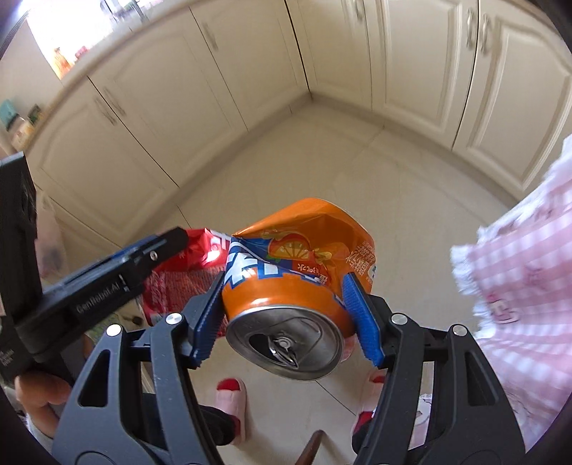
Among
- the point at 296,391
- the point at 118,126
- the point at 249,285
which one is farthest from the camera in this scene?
the point at 118,126

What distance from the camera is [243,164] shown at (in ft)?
3.345

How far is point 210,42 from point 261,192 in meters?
0.672

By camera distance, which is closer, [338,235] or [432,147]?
[338,235]

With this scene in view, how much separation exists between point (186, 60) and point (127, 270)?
2.824 feet

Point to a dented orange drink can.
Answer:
(296, 271)

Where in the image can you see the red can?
(186, 271)

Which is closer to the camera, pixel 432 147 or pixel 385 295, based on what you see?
pixel 385 295

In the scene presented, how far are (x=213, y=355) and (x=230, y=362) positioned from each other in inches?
2.68

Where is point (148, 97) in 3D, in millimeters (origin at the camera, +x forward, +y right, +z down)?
(596, -509, -449)

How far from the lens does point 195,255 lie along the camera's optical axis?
0.161 meters

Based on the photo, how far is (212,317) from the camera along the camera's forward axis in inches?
3.37

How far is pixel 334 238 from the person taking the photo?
129mm

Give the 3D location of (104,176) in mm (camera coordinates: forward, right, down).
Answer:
(630, -719, -174)

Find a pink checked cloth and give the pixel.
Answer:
(518, 271)

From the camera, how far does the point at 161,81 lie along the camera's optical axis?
0.590 metres

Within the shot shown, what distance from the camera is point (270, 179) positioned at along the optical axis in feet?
3.026

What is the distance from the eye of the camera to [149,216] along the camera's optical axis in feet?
2.910

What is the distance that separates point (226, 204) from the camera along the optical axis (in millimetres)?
915

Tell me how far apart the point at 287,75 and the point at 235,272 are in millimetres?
1131
